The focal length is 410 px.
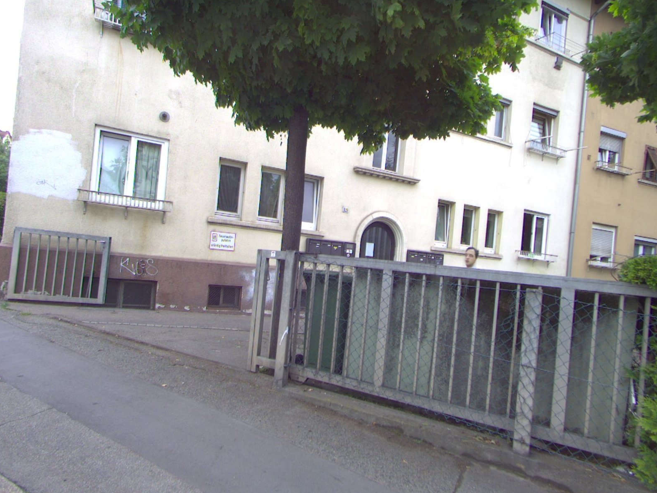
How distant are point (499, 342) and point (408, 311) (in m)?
0.71

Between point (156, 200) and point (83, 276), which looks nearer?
point (83, 276)

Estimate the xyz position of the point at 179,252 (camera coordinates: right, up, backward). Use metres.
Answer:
(-2.79, -0.11, -7.59)

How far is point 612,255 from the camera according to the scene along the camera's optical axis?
12359 mm

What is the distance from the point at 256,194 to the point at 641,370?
21.9ft

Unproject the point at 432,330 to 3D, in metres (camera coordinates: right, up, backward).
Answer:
(0.86, -0.67, -3.41)

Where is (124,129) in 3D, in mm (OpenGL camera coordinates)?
(-3582, 1969, -7135)

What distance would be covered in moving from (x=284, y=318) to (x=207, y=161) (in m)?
3.33

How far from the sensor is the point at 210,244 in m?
7.85

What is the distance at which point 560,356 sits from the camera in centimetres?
295

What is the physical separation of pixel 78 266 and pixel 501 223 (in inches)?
399

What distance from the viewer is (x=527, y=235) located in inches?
524

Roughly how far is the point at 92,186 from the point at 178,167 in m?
1.49

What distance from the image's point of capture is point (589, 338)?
2.90 meters

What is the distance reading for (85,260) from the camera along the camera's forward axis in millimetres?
6786

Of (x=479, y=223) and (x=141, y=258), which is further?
(x=479, y=223)

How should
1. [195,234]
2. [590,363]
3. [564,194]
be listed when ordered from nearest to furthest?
[590,363]
[195,234]
[564,194]

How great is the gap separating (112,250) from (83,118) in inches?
86.6

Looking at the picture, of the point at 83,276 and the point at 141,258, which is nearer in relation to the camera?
the point at 83,276

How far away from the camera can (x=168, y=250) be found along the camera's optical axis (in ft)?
24.6

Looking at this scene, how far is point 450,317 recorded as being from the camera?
11.0 ft

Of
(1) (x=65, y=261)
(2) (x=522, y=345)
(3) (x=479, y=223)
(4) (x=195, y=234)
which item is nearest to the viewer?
(2) (x=522, y=345)

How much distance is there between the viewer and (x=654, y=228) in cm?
1426
